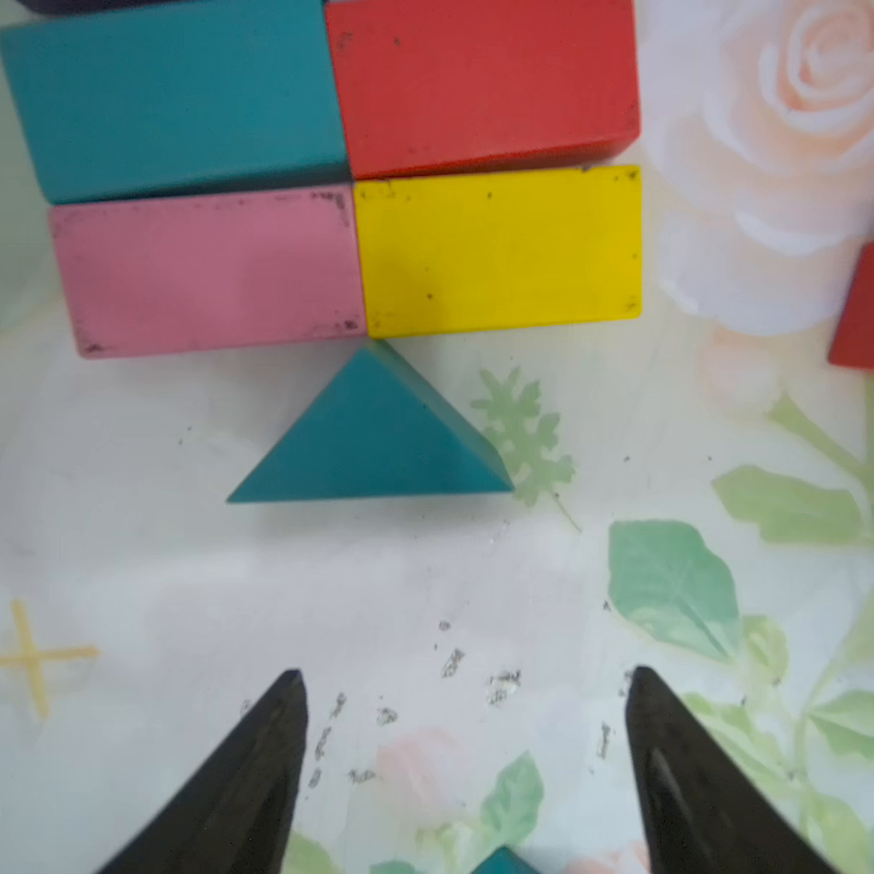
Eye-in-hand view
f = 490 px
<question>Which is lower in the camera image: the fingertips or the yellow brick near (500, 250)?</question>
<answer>the fingertips</answer>
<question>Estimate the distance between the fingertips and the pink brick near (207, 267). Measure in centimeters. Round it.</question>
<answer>10 cm</answer>
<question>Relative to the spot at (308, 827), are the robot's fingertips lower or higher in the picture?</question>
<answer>higher</answer>
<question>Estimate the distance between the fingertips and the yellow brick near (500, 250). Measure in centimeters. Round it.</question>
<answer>9 cm</answer>
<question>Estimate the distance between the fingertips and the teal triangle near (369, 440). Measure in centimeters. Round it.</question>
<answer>5 cm</answer>
